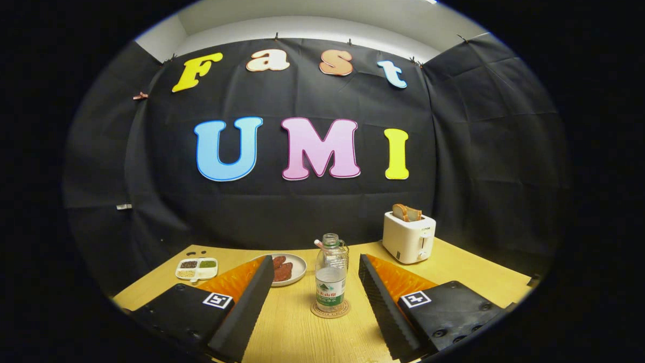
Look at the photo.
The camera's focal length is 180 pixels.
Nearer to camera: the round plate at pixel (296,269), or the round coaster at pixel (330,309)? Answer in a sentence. Of the round plate at pixel (296,269) and the round coaster at pixel (330,309), the lower depth value goes to the round coaster.
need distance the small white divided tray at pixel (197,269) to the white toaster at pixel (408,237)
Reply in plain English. Straight-line distance, the small white divided tray at pixel (197,269) to the white toaster at pixel (408,237): 708 mm.
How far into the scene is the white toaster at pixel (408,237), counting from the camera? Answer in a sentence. The image puts the white toaster at pixel (408,237) at a depth of 472 mm.
